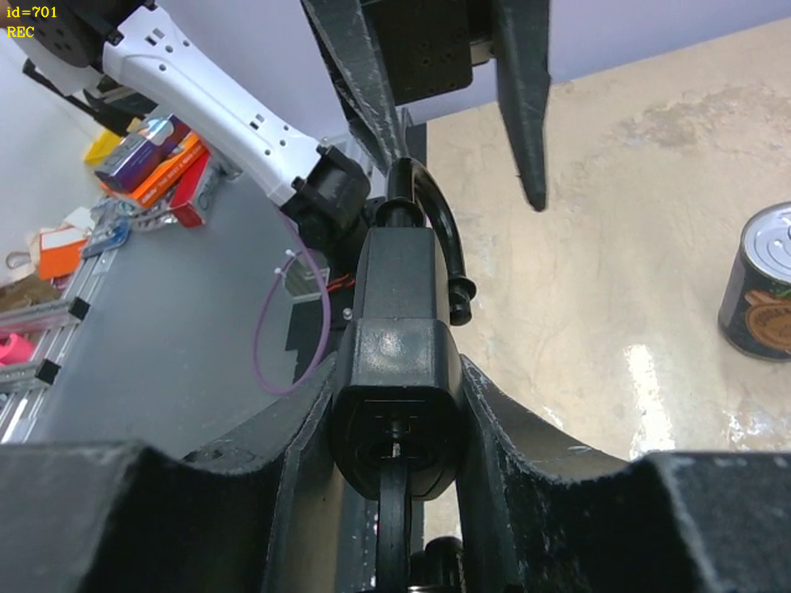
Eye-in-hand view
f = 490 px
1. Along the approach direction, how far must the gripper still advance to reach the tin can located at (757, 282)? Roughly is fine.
0.14 m
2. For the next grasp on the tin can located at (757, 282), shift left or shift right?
Right
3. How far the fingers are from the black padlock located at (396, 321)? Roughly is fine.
0.05 m
